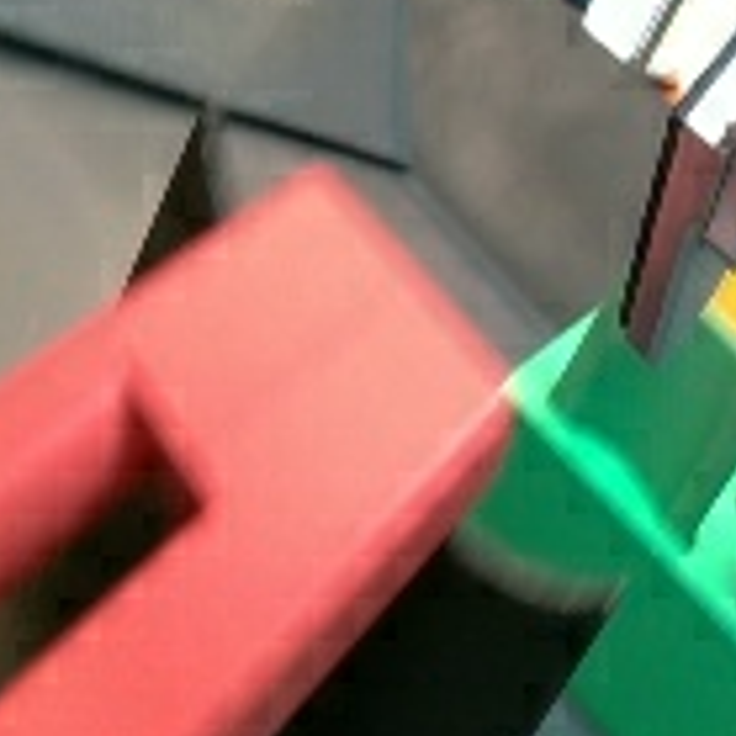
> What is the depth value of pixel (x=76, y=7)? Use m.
0.366 m
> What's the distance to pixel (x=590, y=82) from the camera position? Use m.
0.588 m
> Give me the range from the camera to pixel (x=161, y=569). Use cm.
12.7 cm
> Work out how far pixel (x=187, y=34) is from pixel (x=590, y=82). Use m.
0.305 m
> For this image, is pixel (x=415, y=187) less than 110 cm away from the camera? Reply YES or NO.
YES
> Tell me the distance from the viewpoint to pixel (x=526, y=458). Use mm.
275 mm
